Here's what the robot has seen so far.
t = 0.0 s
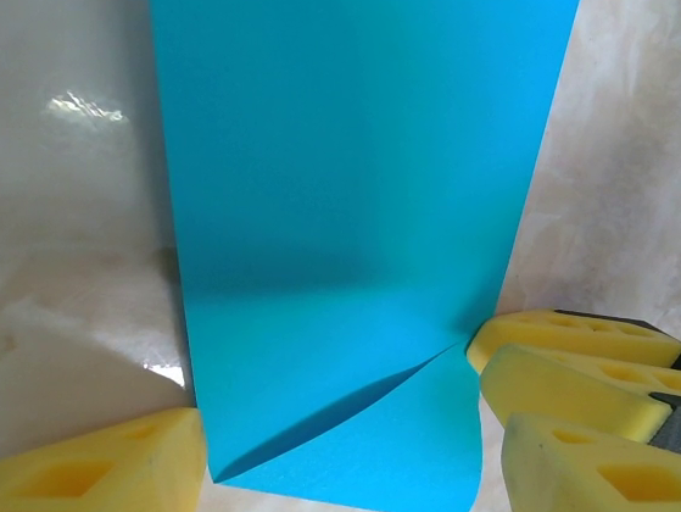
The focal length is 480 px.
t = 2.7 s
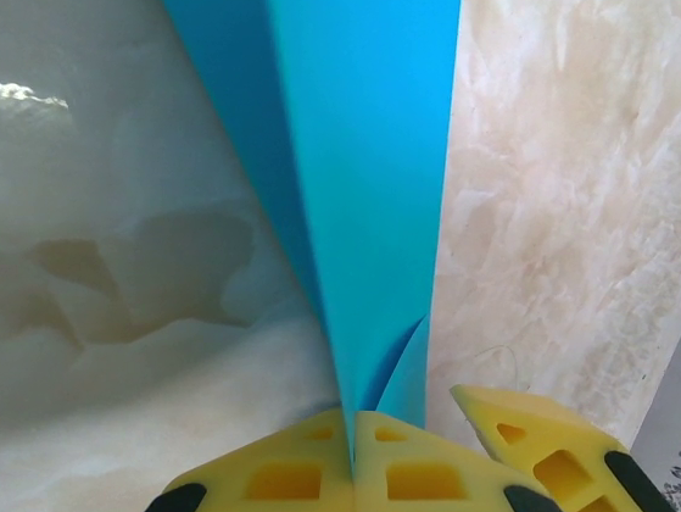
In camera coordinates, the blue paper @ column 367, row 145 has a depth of 10.6 cm.
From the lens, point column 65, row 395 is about 8.8 cm away.
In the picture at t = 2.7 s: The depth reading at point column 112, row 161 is 8.0 cm.
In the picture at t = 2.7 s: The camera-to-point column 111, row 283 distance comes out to 8.7 cm.
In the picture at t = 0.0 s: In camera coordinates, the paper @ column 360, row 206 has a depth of 10.0 cm.
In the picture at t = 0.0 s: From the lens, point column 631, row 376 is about 10.4 cm away.
